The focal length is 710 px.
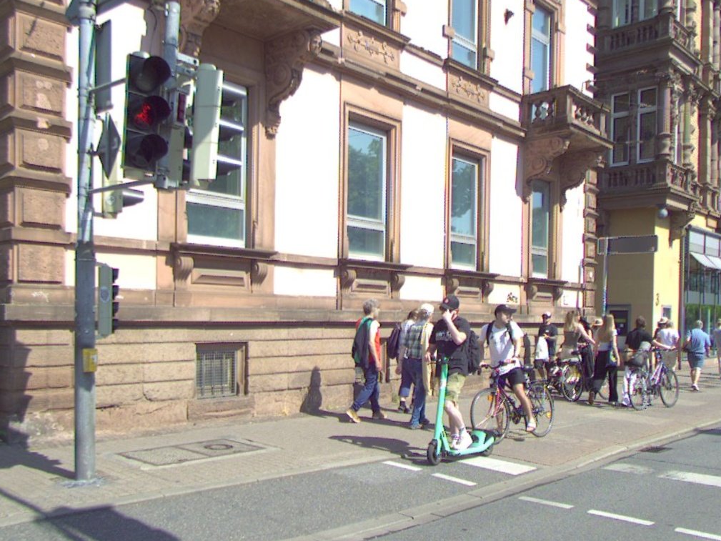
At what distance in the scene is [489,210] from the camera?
49.9 feet

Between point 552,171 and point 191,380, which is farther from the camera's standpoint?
point 552,171

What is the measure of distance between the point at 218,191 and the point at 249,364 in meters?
2.41

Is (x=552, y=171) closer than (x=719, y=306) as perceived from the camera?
Yes

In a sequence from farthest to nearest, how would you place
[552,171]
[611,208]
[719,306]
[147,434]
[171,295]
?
1. [719,306]
2. [611,208]
3. [552,171]
4. [171,295]
5. [147,434]

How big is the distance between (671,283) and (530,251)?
29.8ft

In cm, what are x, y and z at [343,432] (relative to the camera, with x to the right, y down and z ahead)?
(-23, 201, 908)

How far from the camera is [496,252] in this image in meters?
15.5

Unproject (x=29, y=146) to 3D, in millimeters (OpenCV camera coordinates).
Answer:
(-3687, -1328, 7756)

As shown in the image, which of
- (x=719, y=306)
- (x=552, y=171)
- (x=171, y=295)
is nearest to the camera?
(x=171, y=295)

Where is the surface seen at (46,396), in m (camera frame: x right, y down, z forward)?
(-3.53, 1.36, 7.67)

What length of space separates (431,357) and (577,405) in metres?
6.01

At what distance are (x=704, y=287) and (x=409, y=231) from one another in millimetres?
16547

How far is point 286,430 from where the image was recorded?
9.02 meters

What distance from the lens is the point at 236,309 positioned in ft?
31.8

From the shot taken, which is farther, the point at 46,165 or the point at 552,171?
the point at 552,171

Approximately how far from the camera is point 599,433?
978cm

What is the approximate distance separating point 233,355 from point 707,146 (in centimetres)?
2265

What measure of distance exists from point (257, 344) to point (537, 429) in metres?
4.02

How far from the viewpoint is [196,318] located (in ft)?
30.3

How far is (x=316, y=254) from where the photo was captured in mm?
11195

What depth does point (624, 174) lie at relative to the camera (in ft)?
75.3

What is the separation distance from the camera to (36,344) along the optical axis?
769 cm
